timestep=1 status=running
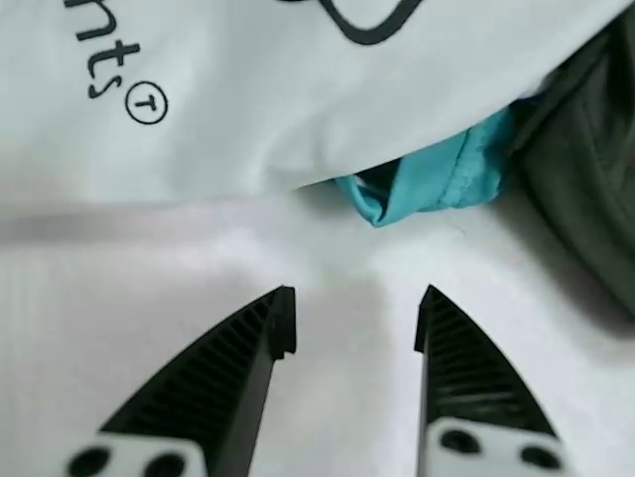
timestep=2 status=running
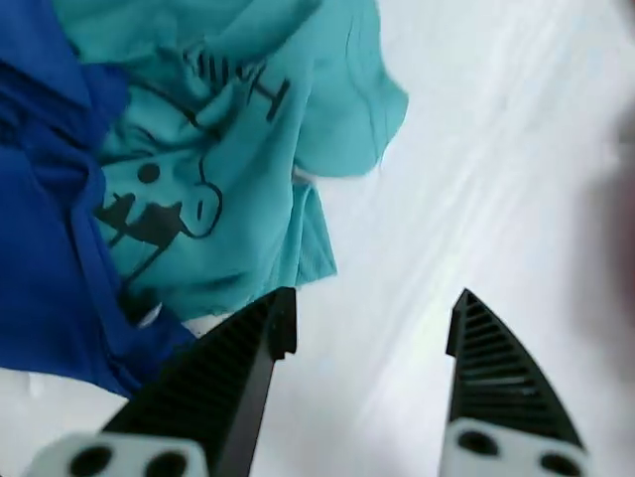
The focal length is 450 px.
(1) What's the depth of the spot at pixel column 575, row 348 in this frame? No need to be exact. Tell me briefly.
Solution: Close to 222 millimetres.
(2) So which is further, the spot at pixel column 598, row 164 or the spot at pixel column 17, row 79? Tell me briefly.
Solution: The spot at pixel column 598, row 164 is farther.
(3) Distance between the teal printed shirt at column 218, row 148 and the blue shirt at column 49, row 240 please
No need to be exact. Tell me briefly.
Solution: approx 83 millimetres
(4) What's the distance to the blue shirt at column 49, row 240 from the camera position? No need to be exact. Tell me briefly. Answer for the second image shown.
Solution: About 195 millimetres from the camera.
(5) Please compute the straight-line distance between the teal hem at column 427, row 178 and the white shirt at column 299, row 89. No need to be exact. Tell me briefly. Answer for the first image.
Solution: I'd say 49 millimetres.
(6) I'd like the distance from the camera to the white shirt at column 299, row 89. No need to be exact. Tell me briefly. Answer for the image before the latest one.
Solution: It's 137 millimetres away.
